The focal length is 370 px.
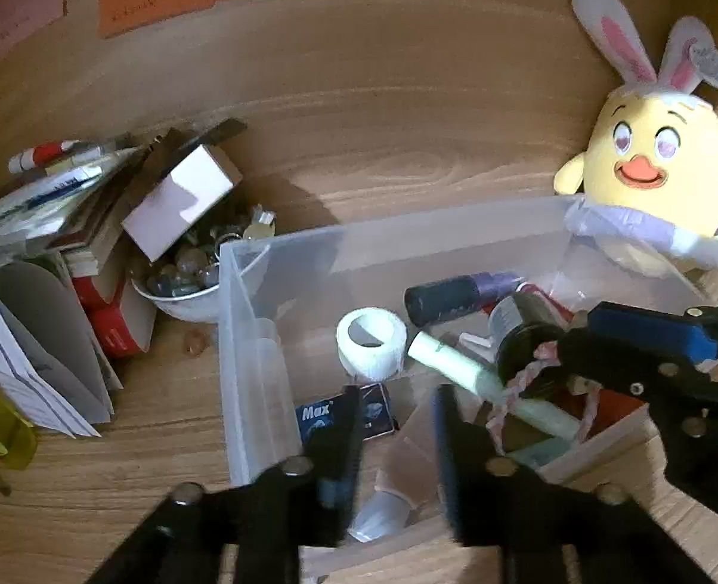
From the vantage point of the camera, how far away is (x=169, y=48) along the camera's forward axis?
0.190m

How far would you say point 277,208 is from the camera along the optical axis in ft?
0.966

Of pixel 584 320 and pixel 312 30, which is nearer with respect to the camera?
pixel 584 320

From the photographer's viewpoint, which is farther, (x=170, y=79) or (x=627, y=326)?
(x=170, y=79)

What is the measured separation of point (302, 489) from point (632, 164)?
12.34 inches

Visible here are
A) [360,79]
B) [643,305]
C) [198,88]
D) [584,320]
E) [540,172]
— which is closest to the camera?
[584,320]

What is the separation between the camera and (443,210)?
21.0cm

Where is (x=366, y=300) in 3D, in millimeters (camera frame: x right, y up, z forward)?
(5, -6, 239)

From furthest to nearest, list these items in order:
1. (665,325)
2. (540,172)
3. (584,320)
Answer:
(540,172) → (584,320) → (665,325)

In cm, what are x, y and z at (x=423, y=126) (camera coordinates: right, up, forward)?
(5.0, 13.7, 27.6)

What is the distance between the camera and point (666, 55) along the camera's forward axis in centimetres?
19.9

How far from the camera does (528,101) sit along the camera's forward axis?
27.3 cm

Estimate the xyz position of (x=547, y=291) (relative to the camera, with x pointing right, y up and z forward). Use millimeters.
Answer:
(150, 1, 264)

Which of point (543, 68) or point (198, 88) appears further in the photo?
point (543, 68)

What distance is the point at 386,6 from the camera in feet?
0.672

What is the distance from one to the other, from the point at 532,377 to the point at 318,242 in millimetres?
131

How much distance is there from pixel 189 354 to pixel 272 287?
0.086 meters

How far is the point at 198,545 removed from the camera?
0.179ft

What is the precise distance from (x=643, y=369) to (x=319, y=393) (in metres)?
0.167

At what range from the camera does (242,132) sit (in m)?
0.247

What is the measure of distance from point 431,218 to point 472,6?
184mm

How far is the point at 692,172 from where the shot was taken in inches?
7.17

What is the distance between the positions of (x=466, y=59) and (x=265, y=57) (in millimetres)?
155
